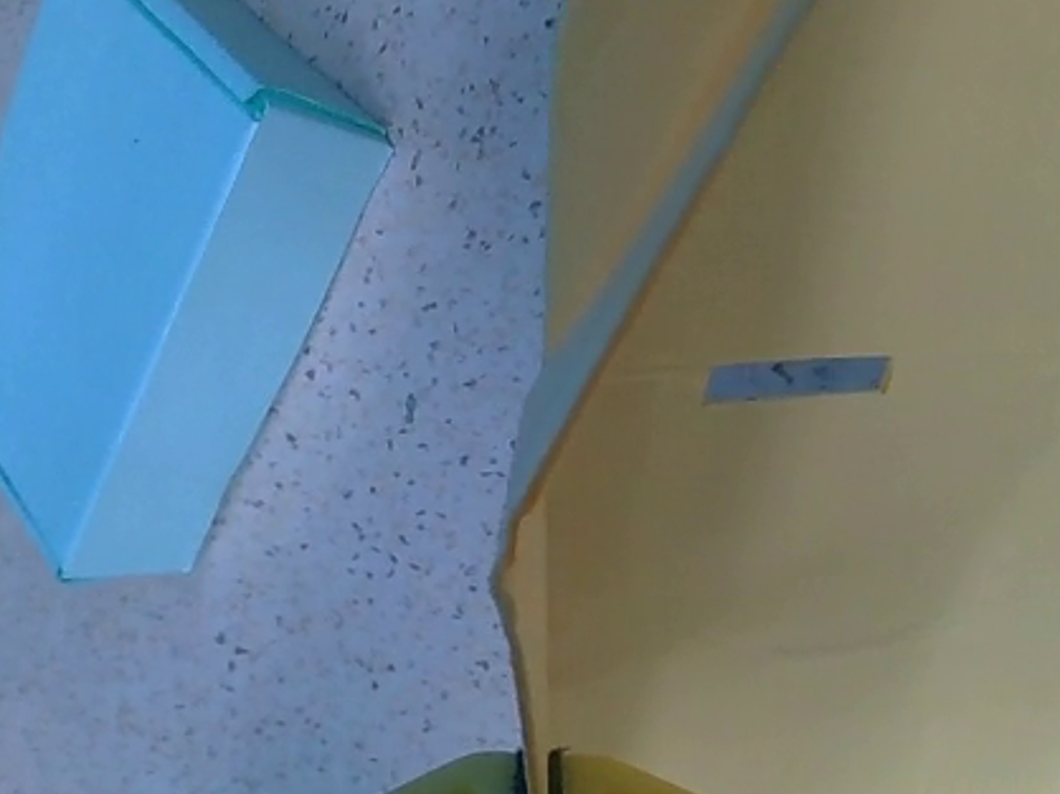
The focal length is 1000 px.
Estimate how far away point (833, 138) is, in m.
0.162
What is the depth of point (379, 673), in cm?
26.6
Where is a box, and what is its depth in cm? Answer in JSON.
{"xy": [181, 181], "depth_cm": 23.6}
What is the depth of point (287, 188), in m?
0.238
